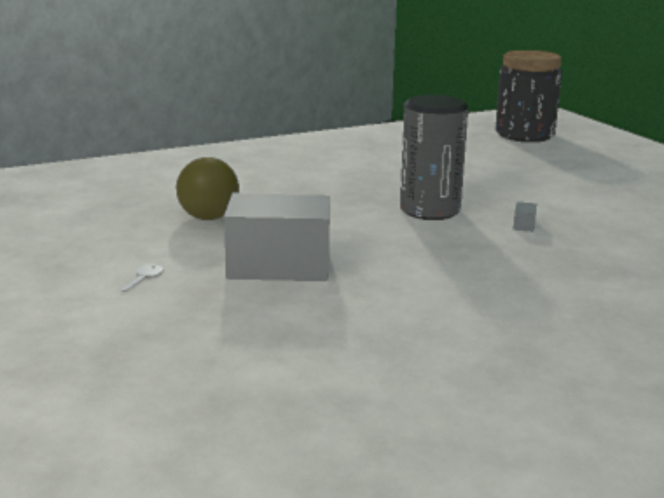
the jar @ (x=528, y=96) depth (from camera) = 119cm
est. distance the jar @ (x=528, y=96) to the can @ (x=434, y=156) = 34cm
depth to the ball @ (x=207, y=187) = 89cm
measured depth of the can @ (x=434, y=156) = 91cm
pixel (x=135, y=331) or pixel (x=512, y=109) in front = pixel (x=135, y=331)
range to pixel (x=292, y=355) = 68cm
